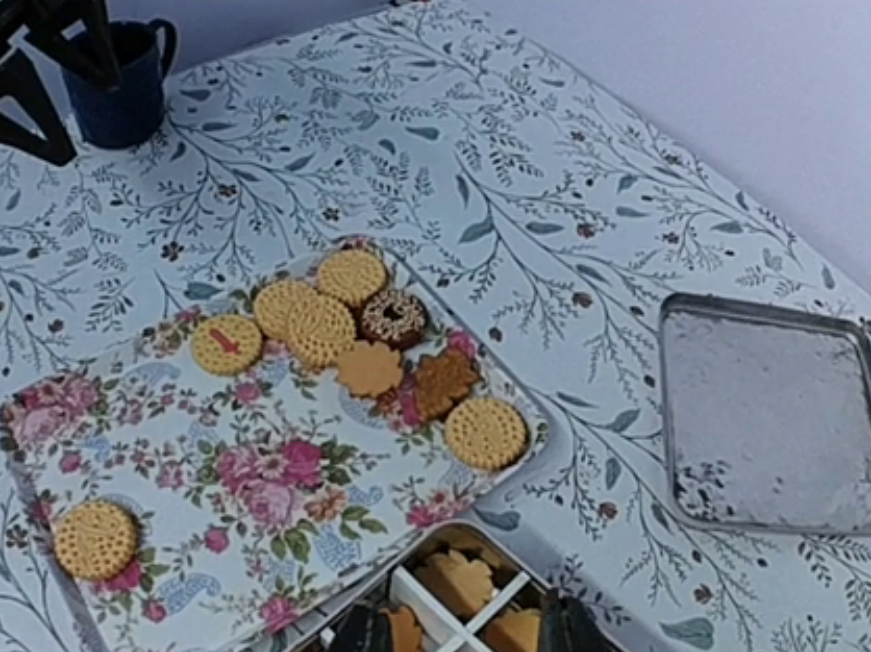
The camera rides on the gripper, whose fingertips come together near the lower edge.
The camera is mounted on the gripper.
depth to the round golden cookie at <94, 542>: 13.1 inches
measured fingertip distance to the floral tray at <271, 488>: 12.6 inches
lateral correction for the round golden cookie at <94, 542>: left
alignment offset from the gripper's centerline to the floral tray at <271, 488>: 4.2 inches left, 7.5 inches down
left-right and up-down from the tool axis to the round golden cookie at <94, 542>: 7.8 inches left, 7.5 inches down
